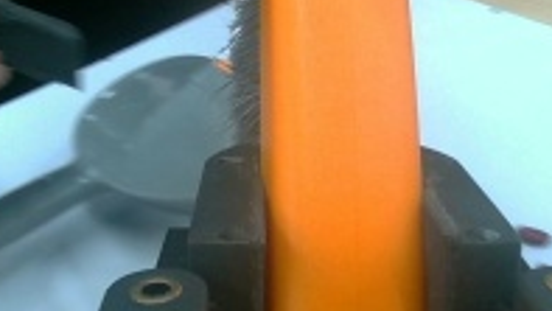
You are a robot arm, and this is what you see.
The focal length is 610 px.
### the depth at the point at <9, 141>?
44.5 centimetres.

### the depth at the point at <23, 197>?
33.7 centimetres.

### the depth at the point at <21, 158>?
42.5 centimetres.

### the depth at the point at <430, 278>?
7.7 centimetres.

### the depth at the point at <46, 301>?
31.4 centimetres.

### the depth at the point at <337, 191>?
7.1 centimetres.

